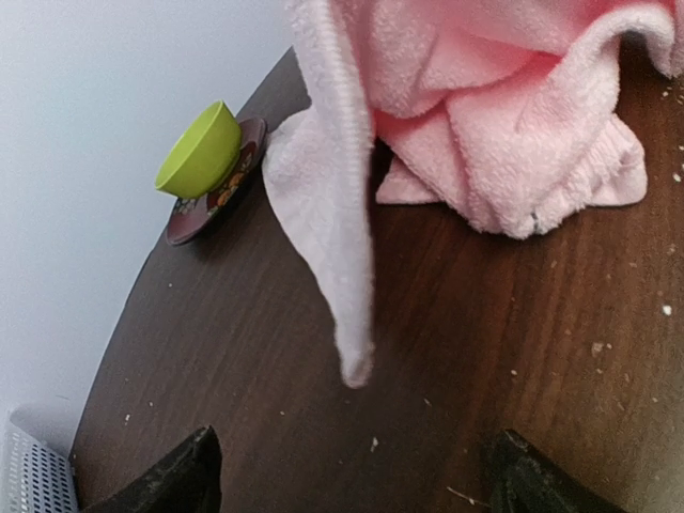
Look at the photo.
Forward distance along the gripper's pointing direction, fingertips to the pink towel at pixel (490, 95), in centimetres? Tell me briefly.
Around 7.6 centimetres forward.
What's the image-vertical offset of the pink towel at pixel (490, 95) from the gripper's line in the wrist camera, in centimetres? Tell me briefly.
9.7 centimetres up.
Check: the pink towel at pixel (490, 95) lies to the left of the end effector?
no
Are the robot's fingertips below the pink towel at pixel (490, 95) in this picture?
Yes.
